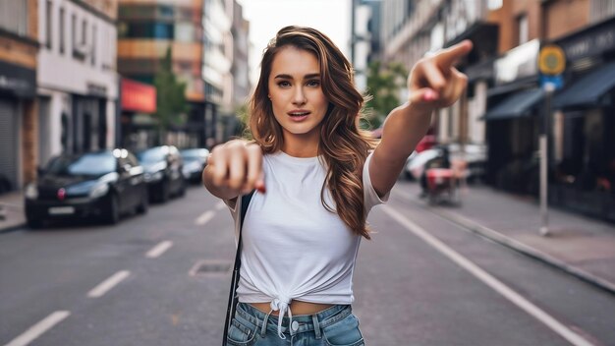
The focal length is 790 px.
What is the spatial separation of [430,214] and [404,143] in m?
17.6

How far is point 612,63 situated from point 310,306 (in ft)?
57.4

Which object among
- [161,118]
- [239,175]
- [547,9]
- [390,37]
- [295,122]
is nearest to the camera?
[239,175]

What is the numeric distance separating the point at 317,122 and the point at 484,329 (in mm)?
4674

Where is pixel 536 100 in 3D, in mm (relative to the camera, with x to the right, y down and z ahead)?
(6655, -2095, 22797)

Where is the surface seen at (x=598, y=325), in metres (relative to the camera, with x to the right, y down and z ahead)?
(2.59, 1.36, 7.00)

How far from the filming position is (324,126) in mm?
2586

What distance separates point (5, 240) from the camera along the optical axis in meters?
13.1

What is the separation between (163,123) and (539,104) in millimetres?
34231

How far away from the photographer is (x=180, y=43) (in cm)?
6525

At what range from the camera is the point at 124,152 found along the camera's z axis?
1767 centimetres

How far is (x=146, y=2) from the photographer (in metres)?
63.2

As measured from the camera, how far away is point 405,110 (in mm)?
2090

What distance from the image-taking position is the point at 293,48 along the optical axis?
2.51 meters

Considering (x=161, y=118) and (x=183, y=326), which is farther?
(x=161, y=118)

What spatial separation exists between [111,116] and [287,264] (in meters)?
36.4

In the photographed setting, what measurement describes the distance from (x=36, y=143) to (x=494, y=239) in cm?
1792

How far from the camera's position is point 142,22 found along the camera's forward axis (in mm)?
63688

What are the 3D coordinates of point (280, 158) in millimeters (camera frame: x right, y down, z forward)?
(-88, -46, 2559)

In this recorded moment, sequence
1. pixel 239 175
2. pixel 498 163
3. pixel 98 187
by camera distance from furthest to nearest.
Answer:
pixel 498 163 → pixel 98 187 → pixel 239 175

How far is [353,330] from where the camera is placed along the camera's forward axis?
258cm

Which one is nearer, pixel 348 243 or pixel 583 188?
pixel 348 243
